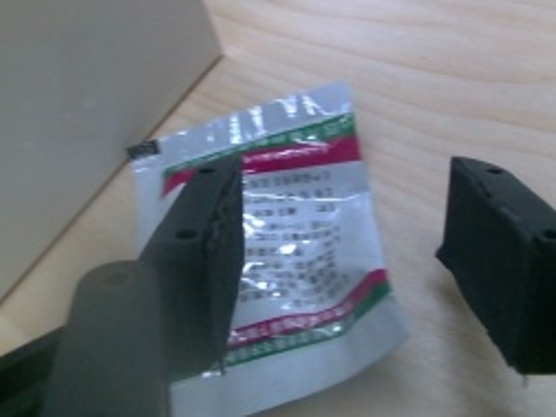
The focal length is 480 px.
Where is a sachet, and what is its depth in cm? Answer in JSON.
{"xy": [301, 232], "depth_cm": 12.6}
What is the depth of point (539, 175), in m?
0.132
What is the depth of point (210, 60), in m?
0.171
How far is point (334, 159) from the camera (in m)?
0.138
